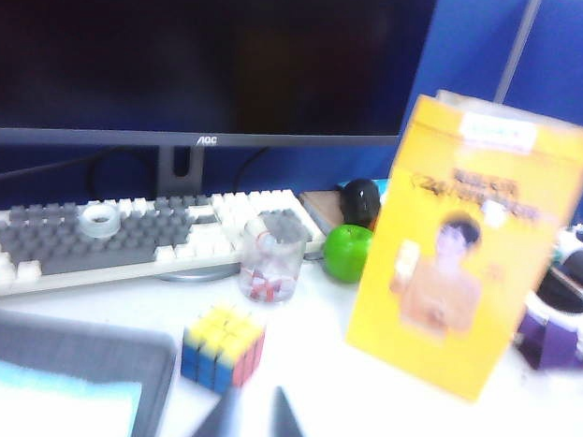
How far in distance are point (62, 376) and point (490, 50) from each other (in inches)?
33.61

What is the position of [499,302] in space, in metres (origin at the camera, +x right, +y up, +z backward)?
(0.193, -0.078, -0.394)

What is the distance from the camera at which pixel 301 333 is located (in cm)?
49.4

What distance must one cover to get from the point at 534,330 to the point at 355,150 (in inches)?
17.11

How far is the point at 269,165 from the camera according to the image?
2.404 ft

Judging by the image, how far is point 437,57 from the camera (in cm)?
76.0

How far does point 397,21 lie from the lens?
566 millimetres

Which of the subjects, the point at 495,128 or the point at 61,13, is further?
the point at 61,13

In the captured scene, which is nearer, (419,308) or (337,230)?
(419,308)

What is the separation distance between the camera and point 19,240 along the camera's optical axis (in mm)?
492

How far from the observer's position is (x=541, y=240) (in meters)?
0.363

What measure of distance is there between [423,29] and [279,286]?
0.405 meters

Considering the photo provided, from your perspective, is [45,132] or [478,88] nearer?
[45,132]

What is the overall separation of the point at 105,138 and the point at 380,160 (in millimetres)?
543

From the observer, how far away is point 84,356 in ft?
1.278

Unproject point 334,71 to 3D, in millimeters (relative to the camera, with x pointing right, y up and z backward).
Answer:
(56, 192, -555)

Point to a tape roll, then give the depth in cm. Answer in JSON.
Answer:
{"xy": [101, 218], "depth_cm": 53.3}

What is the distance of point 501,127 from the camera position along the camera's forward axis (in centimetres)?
35.0
